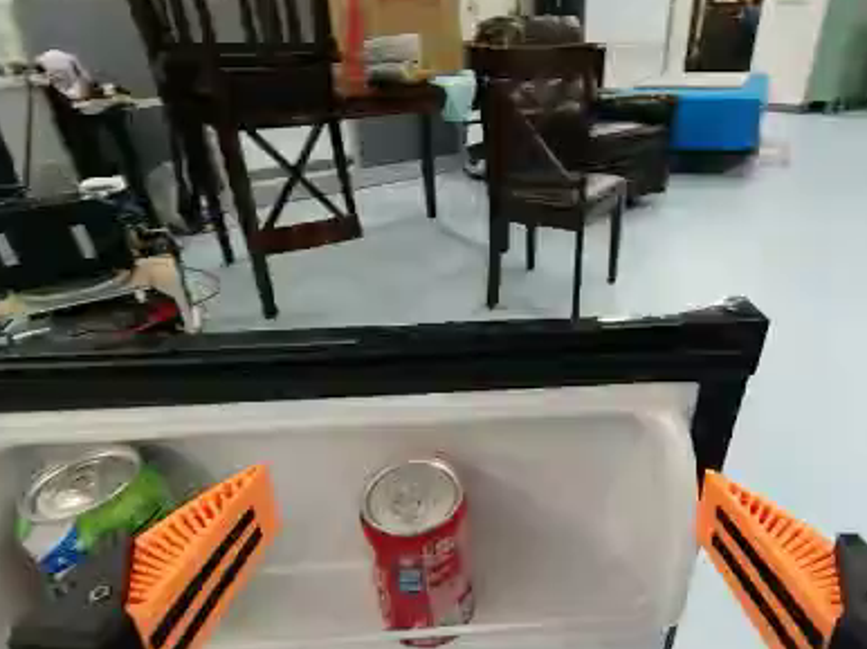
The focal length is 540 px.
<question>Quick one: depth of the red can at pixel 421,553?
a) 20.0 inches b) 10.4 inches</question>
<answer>b</answer>
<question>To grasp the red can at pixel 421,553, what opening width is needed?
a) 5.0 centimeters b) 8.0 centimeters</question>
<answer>a</answer>
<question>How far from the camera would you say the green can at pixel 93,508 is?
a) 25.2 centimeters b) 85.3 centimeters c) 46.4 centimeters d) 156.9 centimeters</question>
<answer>a</answer>
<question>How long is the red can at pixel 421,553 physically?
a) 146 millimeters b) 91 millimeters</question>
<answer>b</answer>
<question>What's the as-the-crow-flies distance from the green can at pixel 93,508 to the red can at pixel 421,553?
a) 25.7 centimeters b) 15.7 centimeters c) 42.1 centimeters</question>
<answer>b</answer>
